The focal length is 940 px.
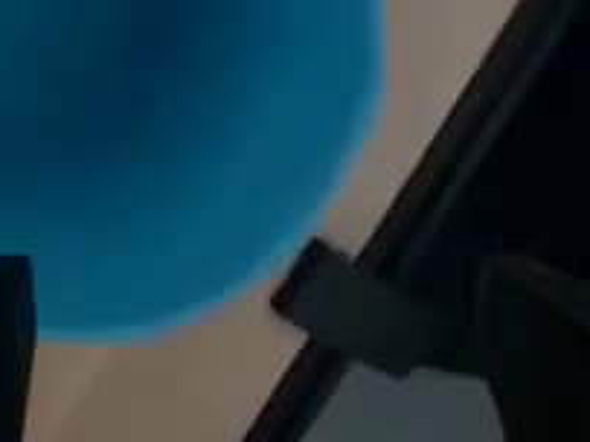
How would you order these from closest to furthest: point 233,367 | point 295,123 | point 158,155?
point 295,123 < point 158,155 < point 233,367

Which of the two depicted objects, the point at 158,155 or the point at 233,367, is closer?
the point at 158,155

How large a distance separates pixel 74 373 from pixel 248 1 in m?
0.14

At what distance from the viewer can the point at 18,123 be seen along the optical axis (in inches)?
8.38

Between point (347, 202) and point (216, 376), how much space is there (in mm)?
67

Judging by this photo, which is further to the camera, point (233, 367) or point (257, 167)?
point (233, 367)

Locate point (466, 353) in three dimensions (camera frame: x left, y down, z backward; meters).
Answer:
(-0.058, 0.045, -0.342)

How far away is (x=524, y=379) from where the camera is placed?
9.9cm

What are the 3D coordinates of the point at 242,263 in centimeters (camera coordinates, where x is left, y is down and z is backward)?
(0.9, 0.7, -15.8)

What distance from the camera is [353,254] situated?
0.30 meters

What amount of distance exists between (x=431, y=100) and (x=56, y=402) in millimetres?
143

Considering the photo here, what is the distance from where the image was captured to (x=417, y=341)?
12.85 inches

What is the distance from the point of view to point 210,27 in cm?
18.7

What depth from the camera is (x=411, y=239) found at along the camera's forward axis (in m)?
0.31

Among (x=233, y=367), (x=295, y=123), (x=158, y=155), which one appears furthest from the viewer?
(x=233, y=367)

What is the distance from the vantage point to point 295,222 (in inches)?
6.21

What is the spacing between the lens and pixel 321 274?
287 millimetres

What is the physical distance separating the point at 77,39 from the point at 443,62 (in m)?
0.12

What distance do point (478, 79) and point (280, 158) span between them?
0.473ft

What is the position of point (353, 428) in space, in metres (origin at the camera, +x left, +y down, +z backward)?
(-0.019, 0.070, -0.332)

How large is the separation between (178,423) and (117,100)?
12.7 centimetres

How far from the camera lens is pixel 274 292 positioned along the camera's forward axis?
0.954 feet
